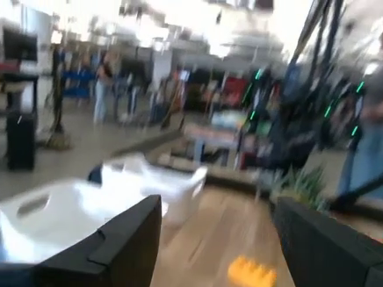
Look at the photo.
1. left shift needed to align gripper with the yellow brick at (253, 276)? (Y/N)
N
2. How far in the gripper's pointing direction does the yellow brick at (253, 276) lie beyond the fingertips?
approximately 21.9 cm
